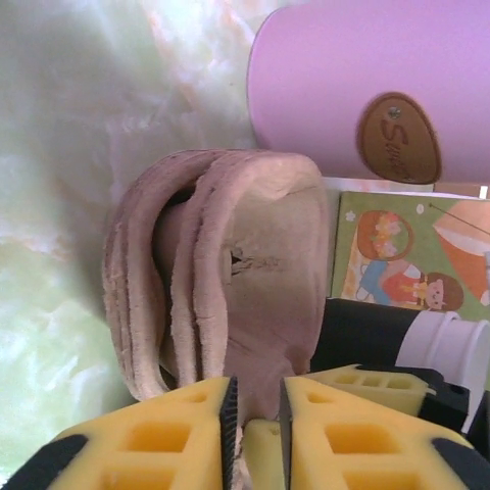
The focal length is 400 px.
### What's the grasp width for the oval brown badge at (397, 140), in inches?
1.5in

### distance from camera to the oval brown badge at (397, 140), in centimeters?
18.9cm

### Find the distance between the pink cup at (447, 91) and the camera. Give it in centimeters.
16.5cm

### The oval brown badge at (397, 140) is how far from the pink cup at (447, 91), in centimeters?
3.0cm

